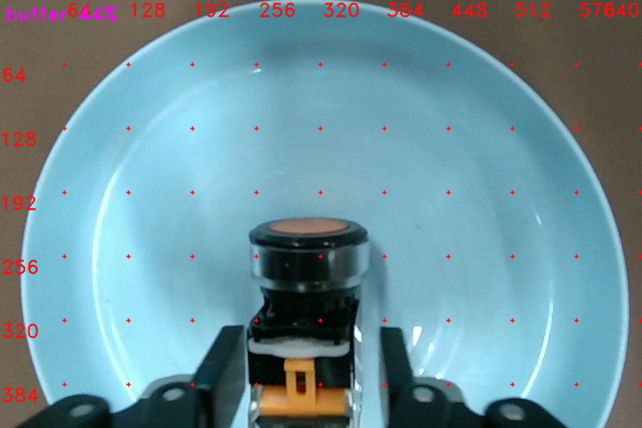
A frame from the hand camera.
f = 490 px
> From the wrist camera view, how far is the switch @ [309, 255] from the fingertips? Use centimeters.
6 centimetres, roughly.
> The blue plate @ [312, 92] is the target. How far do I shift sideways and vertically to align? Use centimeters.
That's 0 centimetres right and 9 centimetres up.
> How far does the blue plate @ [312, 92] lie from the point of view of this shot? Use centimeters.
The depth is 15 centimetres.
